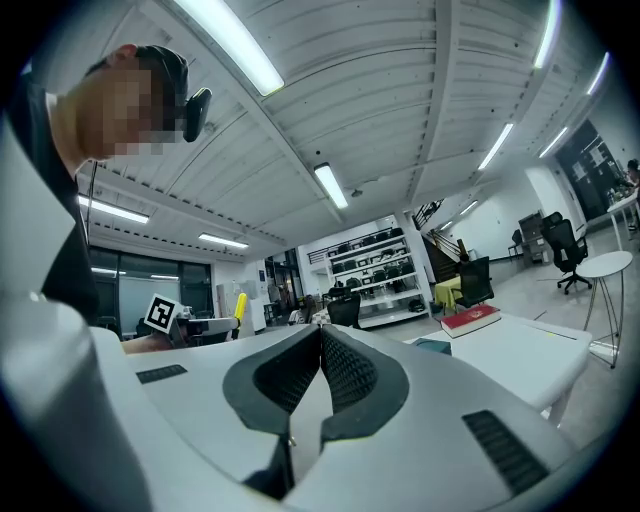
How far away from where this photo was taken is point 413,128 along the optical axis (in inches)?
64.01

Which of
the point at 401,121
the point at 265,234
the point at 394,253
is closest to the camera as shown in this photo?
the point at 401,121

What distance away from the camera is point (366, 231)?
16.551 feet

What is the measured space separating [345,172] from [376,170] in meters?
0.608

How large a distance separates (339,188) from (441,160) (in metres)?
2.165

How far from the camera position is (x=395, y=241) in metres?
3.469

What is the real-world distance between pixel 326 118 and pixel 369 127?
61.1 cm

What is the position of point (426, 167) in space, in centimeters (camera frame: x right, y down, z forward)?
(195.7, -158.0, 225.7)

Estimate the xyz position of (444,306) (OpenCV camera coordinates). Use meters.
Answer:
(2.629, 1.154, 2.597)

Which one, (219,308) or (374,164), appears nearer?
(374,164)

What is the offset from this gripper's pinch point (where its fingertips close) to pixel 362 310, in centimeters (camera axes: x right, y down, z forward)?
(119.5, 161.6, 399.4)

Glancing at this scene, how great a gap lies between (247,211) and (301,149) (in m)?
1.738

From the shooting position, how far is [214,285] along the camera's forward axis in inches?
160.59

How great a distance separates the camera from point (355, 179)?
2.665 meters

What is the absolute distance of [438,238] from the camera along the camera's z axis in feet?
14.895

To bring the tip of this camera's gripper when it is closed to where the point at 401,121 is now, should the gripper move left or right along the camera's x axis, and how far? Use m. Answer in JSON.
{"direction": "right", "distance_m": 1.093}

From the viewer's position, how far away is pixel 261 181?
2.188 meters

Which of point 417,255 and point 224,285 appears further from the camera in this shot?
point 224,285

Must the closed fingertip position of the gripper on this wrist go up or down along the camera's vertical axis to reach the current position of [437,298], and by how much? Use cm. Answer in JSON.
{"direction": "down", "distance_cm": 89.9}

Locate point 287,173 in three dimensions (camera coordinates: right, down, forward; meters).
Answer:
(-0.522, -1.228, 2.166)

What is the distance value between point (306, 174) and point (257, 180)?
0.805 metres

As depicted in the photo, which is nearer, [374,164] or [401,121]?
[401,121]

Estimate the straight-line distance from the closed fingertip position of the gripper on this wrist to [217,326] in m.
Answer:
0.279

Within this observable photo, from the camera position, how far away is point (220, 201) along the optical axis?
233.4 centimetres

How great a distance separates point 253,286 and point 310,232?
9.090ft

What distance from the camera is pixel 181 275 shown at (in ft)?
11.293

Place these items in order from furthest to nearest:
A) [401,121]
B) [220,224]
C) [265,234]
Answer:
[265,234] → [220,224] → [401,121]
